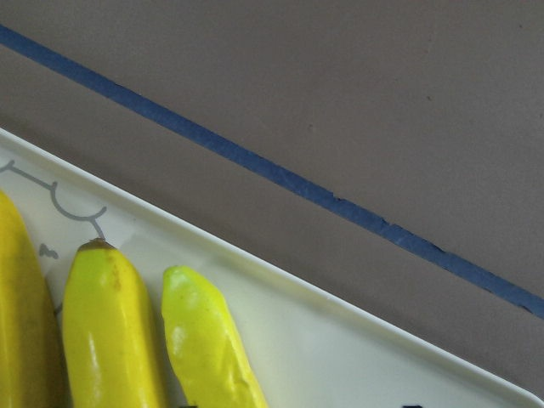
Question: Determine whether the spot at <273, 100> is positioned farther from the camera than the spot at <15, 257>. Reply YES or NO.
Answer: YES.

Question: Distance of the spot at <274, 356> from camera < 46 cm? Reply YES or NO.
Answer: YES.

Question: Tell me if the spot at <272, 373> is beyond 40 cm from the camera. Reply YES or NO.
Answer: NO.

